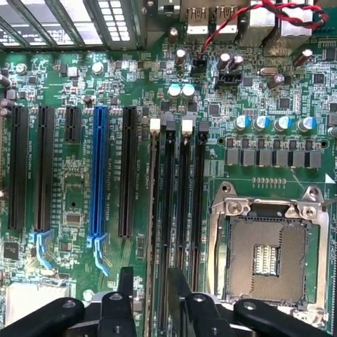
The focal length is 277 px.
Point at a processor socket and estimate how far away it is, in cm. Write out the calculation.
Position in the image: (270, 246)
Endpoints: (209, 243), (328, 249)
Apparent size = sqrt((328 - 209)**2 + (249 - 243)**2) = 119 px
Physical size ~ 7.7 cm
Distance from the camera = focal length * physical size / apparent size = 277 * 7.7 / 119 = 17.9 cm
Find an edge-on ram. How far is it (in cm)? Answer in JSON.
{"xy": [153, 211], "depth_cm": 19.3}
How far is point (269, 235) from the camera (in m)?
0.185
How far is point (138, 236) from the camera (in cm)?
19.7
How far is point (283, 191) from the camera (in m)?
0.185
